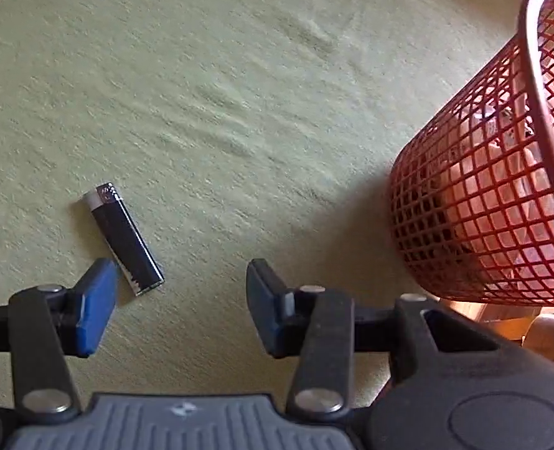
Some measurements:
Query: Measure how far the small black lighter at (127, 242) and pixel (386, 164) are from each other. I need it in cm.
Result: 22.6 cm
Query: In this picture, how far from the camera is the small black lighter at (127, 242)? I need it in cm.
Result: 31.6 cm
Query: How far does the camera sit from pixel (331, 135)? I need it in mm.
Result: 389 mm
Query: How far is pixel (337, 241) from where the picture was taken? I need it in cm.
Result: 37.1 cm
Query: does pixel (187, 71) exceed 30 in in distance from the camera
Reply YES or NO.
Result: NO
